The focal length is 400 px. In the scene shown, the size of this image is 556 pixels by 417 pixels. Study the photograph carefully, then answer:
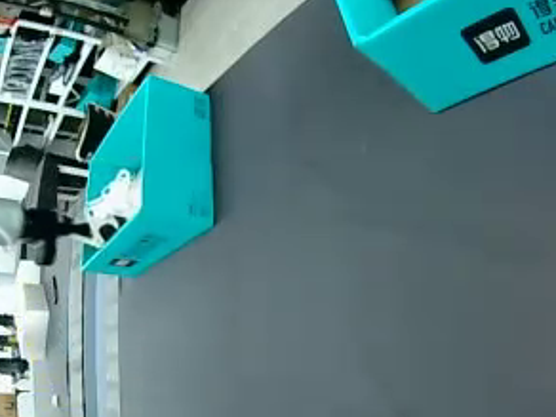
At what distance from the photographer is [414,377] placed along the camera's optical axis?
1.166ft

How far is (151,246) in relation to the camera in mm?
748

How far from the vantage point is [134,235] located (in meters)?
0.680

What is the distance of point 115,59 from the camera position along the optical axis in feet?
10.509

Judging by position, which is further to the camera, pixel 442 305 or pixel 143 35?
pixel 143 35

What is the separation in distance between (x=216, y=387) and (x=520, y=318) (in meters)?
0.477

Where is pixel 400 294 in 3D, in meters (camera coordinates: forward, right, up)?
(0.395, 0.128, -0.084)

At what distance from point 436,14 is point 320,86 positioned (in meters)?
0.286

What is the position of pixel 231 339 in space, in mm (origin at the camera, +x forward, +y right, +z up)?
(586, -71, -200)

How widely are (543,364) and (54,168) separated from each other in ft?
12.786

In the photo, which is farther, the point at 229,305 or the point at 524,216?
the point at 229,305

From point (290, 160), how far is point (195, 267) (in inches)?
10.98

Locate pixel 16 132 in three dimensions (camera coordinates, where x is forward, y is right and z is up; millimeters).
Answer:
(4151, -3157, 1112)

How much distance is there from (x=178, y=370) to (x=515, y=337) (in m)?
0.594

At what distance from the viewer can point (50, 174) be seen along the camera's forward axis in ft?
10.870

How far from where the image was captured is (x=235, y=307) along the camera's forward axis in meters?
0.596

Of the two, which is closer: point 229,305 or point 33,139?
point 229,305

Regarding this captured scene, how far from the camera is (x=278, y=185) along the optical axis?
1.906 ft

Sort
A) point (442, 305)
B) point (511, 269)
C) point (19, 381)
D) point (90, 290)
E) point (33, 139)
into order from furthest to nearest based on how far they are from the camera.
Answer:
point (33, 139) > point (19, 381) > point (90, 290) > point (442, 305) > point (511, 269)

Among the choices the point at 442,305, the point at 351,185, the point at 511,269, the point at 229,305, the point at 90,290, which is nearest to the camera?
the point at 511,269

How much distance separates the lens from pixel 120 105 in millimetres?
3734

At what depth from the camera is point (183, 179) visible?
67.8 centimetres

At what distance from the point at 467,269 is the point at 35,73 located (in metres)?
3.984
